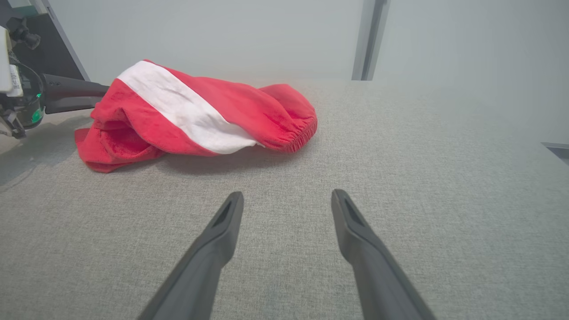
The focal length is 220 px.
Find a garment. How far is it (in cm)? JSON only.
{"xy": [166, 111], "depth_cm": 20.6}
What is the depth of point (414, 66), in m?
0.645
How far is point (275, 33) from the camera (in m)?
0.641
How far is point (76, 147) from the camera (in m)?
0.258
